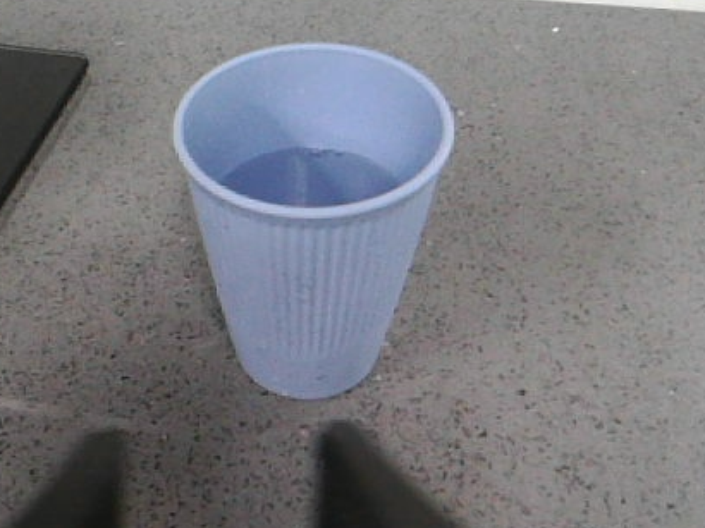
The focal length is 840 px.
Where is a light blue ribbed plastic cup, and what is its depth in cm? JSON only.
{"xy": [313, 217], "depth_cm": 21.9}
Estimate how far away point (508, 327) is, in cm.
32.8
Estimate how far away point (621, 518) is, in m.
0.273
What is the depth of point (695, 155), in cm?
39.0
